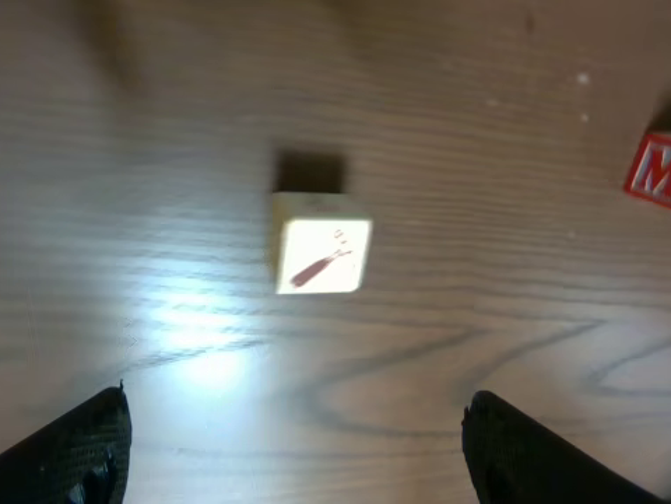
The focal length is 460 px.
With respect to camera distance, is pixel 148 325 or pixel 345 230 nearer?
pixel 345 230

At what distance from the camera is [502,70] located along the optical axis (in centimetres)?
19.0

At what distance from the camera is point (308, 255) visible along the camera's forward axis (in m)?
0.162

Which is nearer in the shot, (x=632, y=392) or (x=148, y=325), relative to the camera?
(x=148, y=325)

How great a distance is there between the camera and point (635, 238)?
257 millimetres

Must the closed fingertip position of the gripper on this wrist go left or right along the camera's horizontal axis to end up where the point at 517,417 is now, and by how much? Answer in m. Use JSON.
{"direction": "right", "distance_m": 0.040}

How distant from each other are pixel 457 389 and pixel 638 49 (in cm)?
18.7

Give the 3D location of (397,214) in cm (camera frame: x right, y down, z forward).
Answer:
(2.7, -1.6, 20.2)

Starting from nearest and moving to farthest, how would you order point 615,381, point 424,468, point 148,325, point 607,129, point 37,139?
point 37,139
point 148,325
point 607,129
point 424,468
point 615,381

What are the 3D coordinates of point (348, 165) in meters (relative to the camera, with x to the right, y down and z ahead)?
(0.005, -0.035, 0.185)

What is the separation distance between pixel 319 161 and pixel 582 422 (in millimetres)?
268

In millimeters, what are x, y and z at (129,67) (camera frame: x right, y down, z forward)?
(-68, -61, 145)

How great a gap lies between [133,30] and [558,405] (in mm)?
313

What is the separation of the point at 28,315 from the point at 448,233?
18.1cm

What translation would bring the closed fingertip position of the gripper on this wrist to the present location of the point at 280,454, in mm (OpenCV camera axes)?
(-21, 75, 148)

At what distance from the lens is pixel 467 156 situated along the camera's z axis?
202 millimetres

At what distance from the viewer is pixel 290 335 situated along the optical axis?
211 mm

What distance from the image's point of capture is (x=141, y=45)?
0.144m

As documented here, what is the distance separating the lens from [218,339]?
19.9cm

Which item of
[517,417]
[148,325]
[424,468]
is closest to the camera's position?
[517,417]

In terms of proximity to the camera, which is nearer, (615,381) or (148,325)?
(148,325)

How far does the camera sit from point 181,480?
22.8 cm

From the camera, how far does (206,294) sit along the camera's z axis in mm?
188

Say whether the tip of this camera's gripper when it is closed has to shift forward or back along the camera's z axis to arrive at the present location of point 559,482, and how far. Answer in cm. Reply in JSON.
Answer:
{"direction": "back", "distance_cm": 2.9}

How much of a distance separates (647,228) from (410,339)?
5.66 inches

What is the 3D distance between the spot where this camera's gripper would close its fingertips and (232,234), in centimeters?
10.1

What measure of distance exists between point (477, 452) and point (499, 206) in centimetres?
14.9
